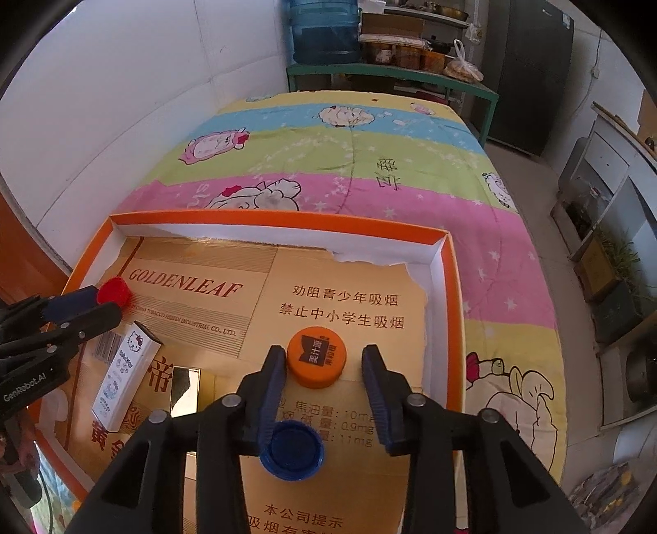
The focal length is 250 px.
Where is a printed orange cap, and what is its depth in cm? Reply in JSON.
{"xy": [315, 351], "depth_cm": 12.1}
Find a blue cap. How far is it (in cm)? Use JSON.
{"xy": [292, 455], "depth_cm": 9.7}
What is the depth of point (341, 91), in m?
0.420
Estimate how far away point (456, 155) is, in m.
0.258
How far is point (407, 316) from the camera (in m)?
0.143
